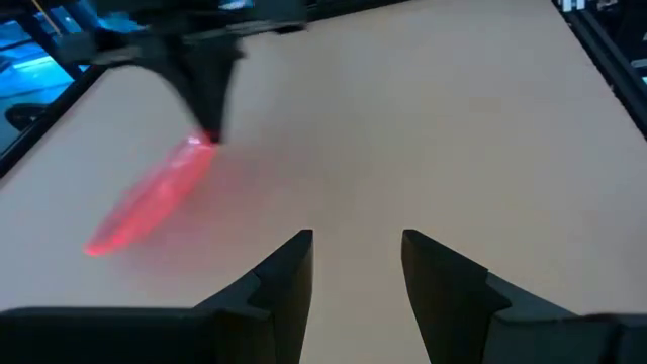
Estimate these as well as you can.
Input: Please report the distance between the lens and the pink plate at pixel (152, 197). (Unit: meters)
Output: 0.343
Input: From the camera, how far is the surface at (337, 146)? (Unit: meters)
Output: 0.318
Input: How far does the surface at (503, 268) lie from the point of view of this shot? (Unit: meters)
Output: 0.207
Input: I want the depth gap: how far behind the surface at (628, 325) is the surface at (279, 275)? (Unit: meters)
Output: 0.036
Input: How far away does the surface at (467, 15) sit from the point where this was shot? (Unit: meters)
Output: 0.401
